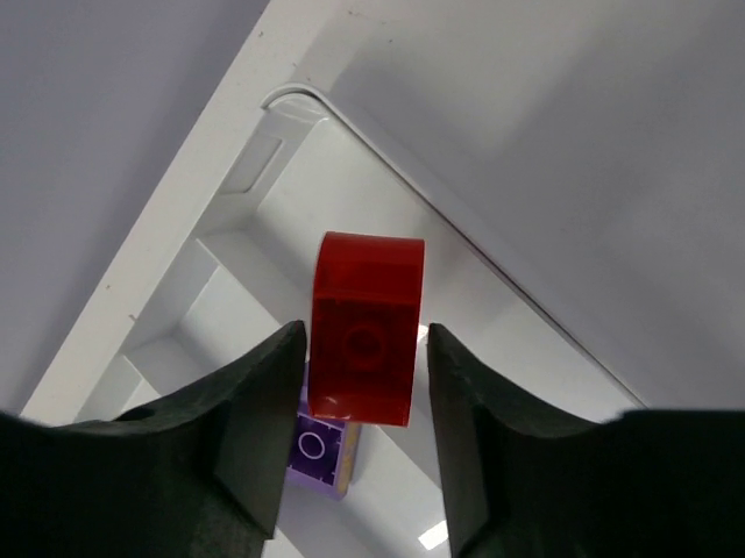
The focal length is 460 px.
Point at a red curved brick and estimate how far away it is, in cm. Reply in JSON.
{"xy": [368, 315], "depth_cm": 13.0}
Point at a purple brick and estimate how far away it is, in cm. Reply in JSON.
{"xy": [314, 448], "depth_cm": 21.0}
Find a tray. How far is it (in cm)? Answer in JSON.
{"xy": [233, 187], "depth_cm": 19.4}
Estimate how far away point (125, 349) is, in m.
0.22
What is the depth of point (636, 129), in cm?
16.2
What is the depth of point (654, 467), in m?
0.03
